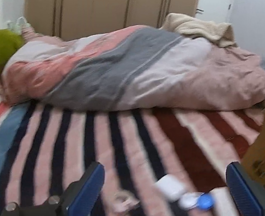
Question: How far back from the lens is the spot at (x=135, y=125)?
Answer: 45.4 cm

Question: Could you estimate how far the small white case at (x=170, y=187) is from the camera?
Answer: 28.0 cm

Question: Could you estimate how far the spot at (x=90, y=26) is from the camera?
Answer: 179.7 cm

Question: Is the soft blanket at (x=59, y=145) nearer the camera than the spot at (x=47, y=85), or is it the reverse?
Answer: the soft blanket at (x=59, y=145)

